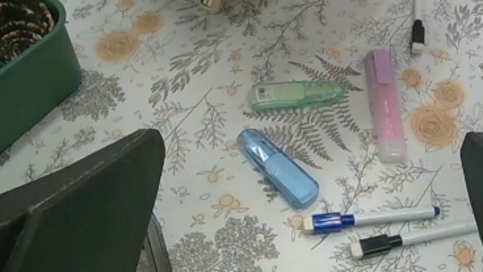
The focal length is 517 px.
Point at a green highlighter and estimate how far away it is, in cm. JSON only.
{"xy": [297, 95], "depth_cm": 46.9}
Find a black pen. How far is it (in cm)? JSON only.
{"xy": [416, 17], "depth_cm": 54.3}
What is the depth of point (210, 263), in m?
0.39
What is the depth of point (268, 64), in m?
0.50
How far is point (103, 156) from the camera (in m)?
0.12
